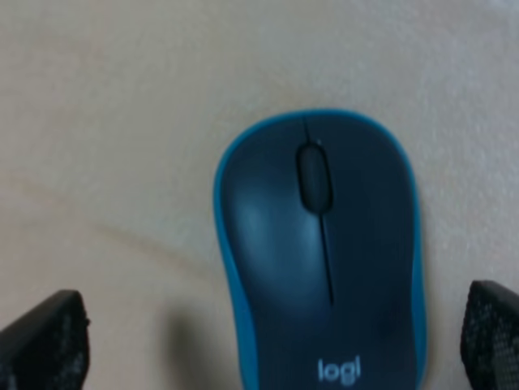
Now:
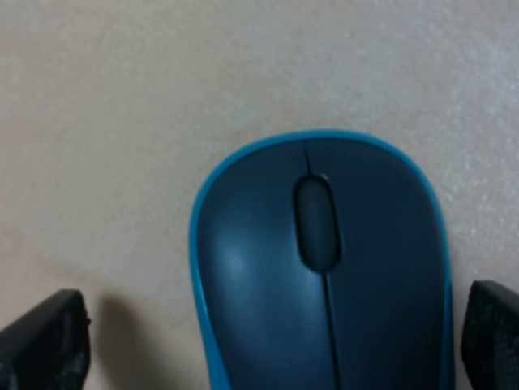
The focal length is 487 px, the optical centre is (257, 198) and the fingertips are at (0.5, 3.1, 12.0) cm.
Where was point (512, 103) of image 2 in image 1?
[470, 86]
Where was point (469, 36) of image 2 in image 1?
[433, 32]
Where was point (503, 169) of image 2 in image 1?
[464, 139]
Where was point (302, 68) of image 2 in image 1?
[301, 61]
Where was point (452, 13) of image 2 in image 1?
[420, 13]
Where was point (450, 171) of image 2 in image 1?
[421, 142]
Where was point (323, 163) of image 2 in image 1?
[319, 133]
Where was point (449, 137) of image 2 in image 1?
[420, 115]
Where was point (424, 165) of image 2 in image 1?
[400, 137]
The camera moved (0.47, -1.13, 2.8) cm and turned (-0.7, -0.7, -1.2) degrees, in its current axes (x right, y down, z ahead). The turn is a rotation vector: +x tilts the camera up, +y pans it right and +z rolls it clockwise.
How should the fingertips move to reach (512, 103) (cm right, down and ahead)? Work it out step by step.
In image 1: (470, 86)
Lens distortion: small
With the camera's turn undone = (470, 86) rotated by (0.7, 0.7, 1.2) degrees = (480, 84)
Shift in x = 480 - 512 = -32 px
Pixels from centre = 480 - 257 = 223 px
Depth = (focal length × move right - pixels from centre × move ahead) / shift = (487 × 0.47 - 223 × 2.8) / (-32) = (228.89 - 624.4) / (-32) = -395.51 / (-32) = 12.4 cm
Right of the camera = (x - centre x) × depth / focal length = (512 - 257) × 12.4 / 487 = 6.5 cm
Down from the camera = (y - centre y) × depth / focal length = (103 - 198) × 12.4 / 487 = -2.4 cm
From the fingertips = (right, down, depth) - fingertips = (6.5, -2.4, 12.4) - (0.5, 3.1, 12.0) = (6.0, -5.5, 0.4) cm
If I closed now, would that point be between the fingertips? no
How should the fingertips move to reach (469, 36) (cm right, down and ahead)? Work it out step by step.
In image 1: (433, 32)
Lens distortion: small
With the camera's turn undone = (433, 32) rotated by (0.7, 0.7, 1.2) degrees = (444, 28)
Shift in x = 444 - 469 = -25 px
Pixels from centre = 444 - 257 = 187 px
Depth = (focal length × move right - pixels from centre × move ahead) / shift = (487 × 0.47 - 187 × 2.8) / (-25) = (228.89 - 523.6) / (-25) = -294.71 / (-25) = 11.8 cm
Right of the camera = (x - centre x) × depth / focal length = (469 - 257) × 11.8 / 487 = 5.1 cm
Down from the camera = (y - centre y) × depth / focal length = (36 - 198) × 11.8 / 487 = -3.9 cm
From the fingertips = (right, down, depth) - fingertips = (5.1, -3.9, 11.8) - (0.5, 3.1, 12.0) = (4.6, -7.0, -0.2) cm
If I closed now, would that point be between the fingertips? no
